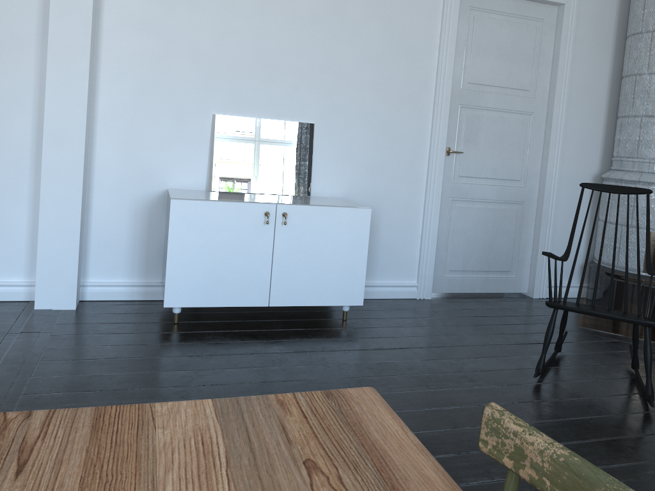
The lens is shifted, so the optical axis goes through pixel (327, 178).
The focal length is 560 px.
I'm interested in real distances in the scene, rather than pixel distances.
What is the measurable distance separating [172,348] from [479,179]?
8.68 ft

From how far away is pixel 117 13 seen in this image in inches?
137

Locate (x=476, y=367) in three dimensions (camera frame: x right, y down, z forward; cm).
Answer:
(78, 100, 296)

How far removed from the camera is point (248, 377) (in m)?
2.61

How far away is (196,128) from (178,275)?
3.30ft

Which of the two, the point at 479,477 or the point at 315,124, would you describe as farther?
the point at 315,124

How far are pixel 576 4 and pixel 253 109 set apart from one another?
8.87 ft

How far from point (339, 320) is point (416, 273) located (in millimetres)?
920

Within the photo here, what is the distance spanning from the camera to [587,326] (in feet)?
12.8

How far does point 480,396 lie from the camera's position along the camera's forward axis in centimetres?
262

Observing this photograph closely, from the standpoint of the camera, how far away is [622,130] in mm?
4370

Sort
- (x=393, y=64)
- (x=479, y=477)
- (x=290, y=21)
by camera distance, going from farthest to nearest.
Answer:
(x=393, y=64) > (x=290, y=21) > (x=479, y=477)

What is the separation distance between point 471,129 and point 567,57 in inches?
38.8

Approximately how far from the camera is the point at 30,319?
312cm

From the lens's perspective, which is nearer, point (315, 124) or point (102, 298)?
point (102, 298)

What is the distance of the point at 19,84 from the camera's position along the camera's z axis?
11.0ft

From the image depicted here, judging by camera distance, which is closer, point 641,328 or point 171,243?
point 171,243

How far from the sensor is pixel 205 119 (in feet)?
12.1

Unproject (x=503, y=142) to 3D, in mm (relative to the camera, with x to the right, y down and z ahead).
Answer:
(1383, -280, 4437)

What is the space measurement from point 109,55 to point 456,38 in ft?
8.05

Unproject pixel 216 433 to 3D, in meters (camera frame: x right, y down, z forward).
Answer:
(-0.15, 0.34, 0.76)

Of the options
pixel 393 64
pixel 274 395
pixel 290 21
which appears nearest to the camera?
pixel 274 395

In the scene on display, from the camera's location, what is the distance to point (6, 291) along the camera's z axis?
3.40 m
